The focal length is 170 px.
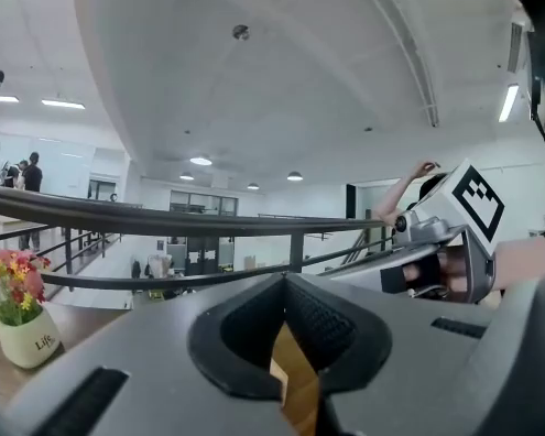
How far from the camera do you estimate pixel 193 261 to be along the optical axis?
6536 mm

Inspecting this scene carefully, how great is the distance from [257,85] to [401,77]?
8.936ft

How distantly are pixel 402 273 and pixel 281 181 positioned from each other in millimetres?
6425

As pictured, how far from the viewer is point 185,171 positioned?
5.84 meters

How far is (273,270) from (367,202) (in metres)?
5.95

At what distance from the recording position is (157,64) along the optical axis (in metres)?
1.82

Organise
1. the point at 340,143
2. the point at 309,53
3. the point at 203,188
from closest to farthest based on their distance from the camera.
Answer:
the point at 309,53 < the point at 340,143 < the point at 203,188

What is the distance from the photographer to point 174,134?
12.680ft

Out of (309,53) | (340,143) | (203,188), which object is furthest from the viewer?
(203,188)

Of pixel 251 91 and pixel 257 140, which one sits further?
pixel 257 140

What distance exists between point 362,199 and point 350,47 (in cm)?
499.8

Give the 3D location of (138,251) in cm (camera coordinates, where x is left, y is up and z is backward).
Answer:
(416.9, -116.3, -451.1)

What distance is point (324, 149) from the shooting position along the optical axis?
453.1cm

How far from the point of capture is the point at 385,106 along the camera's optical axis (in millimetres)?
2607

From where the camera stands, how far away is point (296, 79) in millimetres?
2308

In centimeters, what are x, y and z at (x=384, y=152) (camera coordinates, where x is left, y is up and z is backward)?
(-326.0, 182.8, -394.9)

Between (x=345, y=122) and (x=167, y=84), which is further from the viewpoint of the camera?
(x=345, y=122)

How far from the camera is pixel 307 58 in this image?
186.9 centimetres

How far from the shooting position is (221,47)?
5.587 feet

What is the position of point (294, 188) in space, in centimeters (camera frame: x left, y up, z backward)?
(-84.9, 112.3, -631.4)

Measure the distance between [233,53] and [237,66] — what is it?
25.9cm

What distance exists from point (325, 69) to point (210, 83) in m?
2.09

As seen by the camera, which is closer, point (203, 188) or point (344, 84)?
point (344, 84)
